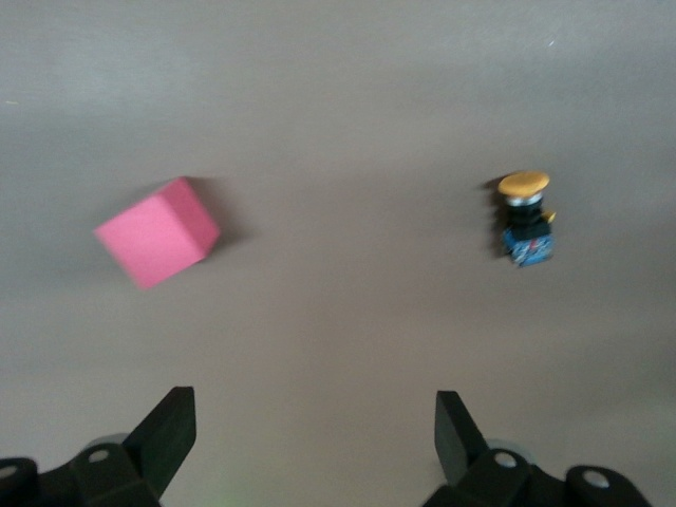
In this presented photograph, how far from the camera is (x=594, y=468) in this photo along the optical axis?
99mm

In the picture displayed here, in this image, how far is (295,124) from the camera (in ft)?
1.112

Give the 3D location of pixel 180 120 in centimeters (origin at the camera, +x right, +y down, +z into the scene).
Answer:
(-13.2, -11.2, 33.3)

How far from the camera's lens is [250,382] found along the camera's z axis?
0.444 metres

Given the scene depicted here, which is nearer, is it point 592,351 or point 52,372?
point 52,372

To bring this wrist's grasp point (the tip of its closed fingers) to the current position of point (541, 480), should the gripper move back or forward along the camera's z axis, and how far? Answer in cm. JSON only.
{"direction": "back", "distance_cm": 6.1}

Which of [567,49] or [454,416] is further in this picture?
[567,49]

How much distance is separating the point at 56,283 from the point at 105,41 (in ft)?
0.731

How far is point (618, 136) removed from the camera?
0.359 meters

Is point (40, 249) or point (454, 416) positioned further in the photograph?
point (40, 249)

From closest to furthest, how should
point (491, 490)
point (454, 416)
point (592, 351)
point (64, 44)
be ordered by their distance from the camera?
point (491, 490) < point (454, 416) < point (64, 44) < point (592, 351)

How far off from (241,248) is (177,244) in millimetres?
75

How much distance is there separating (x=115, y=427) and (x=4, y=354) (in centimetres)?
13.6

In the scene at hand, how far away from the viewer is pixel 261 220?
14.60 inches

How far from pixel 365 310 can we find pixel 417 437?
193 millimetres

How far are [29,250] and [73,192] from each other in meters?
0.076

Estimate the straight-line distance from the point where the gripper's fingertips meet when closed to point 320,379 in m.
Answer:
0.292

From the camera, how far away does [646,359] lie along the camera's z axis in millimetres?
462

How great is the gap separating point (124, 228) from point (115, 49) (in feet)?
0.453

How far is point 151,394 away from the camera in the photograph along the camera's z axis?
443mm

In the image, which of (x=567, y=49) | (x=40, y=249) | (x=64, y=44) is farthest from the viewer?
(x=40, y=249)

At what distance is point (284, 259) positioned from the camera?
1.271 feet

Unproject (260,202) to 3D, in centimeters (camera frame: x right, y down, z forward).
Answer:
(-7.2, -5.0, 36.4)

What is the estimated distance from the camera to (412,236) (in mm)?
386

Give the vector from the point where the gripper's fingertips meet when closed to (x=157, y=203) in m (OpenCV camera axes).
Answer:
(-0.125, -0.103, 0.136)

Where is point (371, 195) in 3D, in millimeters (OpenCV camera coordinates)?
(27, -56, 368)

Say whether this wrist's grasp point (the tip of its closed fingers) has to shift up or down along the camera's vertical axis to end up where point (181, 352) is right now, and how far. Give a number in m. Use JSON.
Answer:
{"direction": "down", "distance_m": 0.036}
